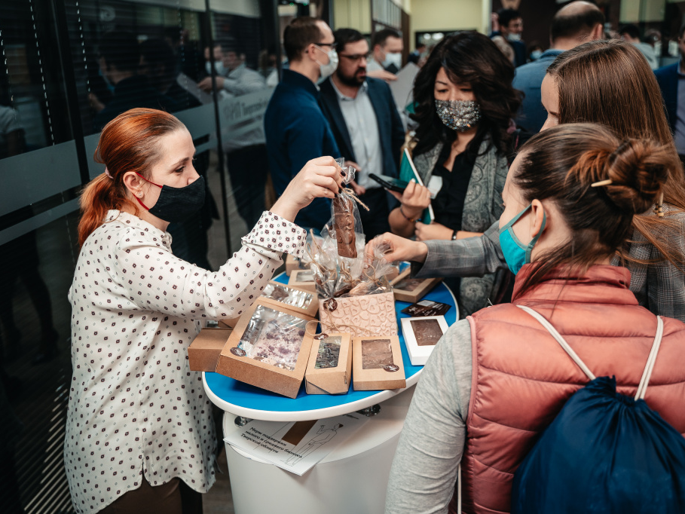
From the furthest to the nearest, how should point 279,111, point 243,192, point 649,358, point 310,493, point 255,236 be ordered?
point 243,192 → point 279,111 → point 310,493 → point 255,236 → point 649,358

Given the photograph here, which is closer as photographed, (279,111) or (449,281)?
(449,281)

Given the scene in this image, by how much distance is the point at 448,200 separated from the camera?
8.44 ft

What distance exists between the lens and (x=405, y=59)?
1652 cm

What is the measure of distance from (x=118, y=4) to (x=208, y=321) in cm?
176

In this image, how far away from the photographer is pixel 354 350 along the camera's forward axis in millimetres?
1650

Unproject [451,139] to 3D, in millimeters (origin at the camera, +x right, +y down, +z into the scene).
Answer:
(532, -578, 2624)

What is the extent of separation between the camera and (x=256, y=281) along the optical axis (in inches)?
56.1

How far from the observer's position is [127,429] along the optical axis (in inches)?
62.7

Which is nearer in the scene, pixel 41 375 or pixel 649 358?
pixel 649 358

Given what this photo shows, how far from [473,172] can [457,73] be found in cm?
47

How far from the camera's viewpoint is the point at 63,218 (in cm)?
222

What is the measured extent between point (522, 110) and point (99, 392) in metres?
2.72

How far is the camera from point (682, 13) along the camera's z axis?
236 inches

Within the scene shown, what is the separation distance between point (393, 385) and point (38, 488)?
158 centimetres

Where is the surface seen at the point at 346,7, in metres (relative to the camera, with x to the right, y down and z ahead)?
(0.05, -3.67, 7.84)

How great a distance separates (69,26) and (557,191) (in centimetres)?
215

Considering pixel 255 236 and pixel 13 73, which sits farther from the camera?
pixel 13 73

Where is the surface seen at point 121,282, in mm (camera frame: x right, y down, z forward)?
(-613, 70, 1475)

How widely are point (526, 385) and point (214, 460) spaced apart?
1.29 m

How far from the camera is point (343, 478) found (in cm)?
166

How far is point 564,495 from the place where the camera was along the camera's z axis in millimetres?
884

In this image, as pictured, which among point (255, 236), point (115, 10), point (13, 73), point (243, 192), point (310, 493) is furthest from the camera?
point (243, 192)
